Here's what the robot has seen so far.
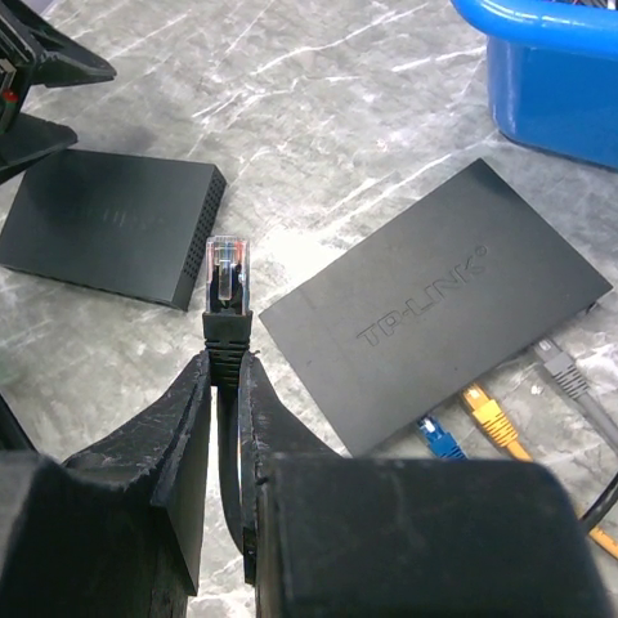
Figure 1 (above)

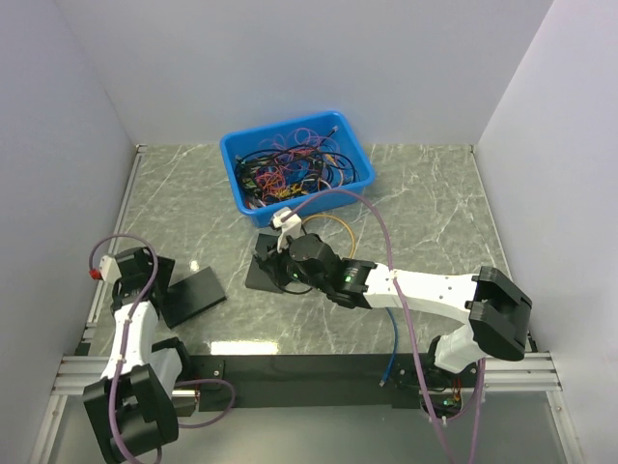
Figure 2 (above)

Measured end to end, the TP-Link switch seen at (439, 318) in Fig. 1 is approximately sixteen centimetres.
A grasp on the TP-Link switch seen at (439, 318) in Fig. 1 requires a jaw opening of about ten centimetres.
